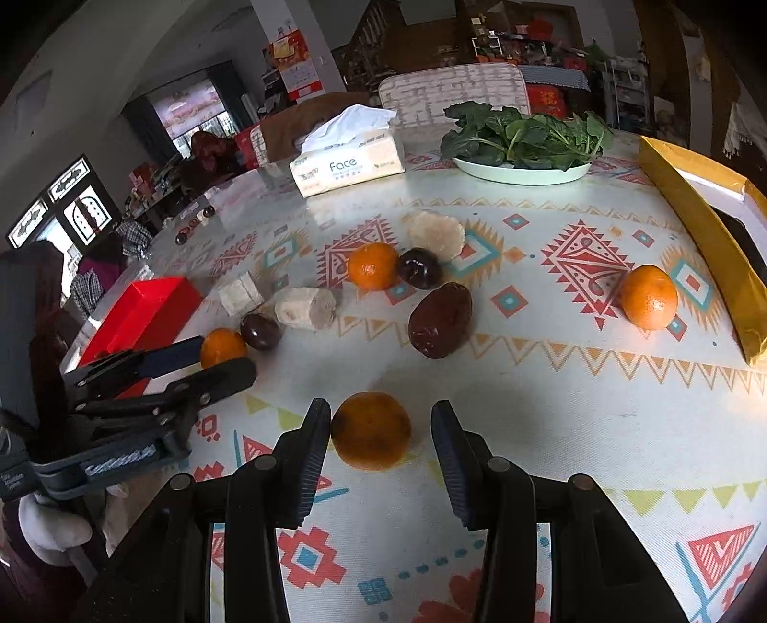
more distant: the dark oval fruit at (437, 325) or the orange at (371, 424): dark oval fruit
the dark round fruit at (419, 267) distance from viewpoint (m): 0.172
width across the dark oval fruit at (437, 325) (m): 0.029
